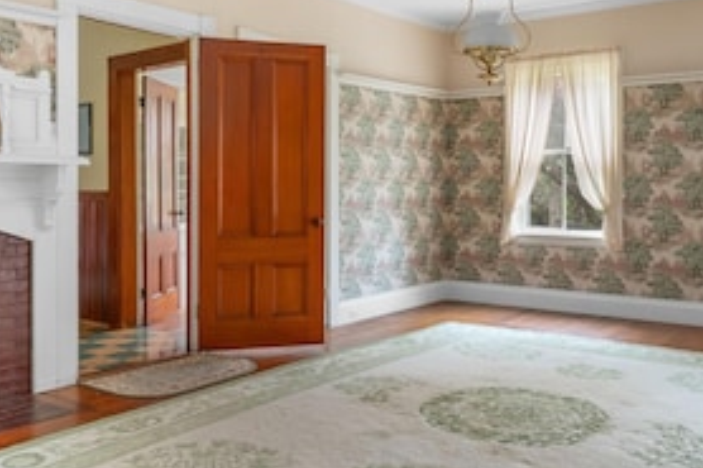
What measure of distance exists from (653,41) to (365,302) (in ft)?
11.1

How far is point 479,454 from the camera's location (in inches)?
136

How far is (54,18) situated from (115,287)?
2.86m

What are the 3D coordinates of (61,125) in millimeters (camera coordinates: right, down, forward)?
(-1661, -633, 4325)

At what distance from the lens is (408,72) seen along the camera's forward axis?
24.4 feet

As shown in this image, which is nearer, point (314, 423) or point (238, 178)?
point (314, 423)

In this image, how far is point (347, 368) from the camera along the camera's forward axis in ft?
16.4

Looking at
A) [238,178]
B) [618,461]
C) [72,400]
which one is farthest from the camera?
[238,178]

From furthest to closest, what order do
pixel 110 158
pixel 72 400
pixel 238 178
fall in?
pixel 110 158 > pixel 238 178 > pixel 72 400

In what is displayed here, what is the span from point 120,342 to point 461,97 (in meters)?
4.14

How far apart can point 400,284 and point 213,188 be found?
2613mm

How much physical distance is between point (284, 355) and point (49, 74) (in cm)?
243

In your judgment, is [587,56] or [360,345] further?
[587,56]

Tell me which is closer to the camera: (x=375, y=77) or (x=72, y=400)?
(x=72, y=400)

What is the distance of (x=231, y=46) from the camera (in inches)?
208

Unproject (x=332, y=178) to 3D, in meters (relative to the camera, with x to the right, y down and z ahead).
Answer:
(-0.16, -0.48, 6.41)

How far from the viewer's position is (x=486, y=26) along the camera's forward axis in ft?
13.3

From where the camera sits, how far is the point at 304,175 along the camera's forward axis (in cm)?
559

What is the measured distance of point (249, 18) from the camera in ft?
18.5

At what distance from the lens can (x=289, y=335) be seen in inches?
220

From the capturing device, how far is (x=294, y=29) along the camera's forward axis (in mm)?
6088

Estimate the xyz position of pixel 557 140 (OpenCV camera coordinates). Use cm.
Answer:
(196, -91, 728)

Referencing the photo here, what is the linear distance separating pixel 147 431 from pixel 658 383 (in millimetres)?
2950
